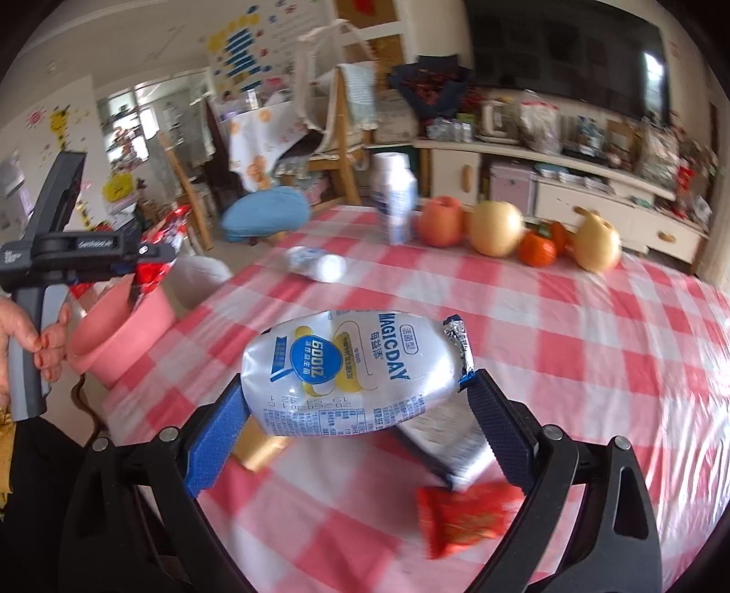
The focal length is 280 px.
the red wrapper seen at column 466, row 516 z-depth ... 5 in.
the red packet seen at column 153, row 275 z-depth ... 8 in.
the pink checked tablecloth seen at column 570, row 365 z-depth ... 8 in.
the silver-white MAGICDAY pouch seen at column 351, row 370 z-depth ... 4 in.
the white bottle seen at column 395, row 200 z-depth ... 14 in.
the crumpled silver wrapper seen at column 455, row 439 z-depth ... 6 in.
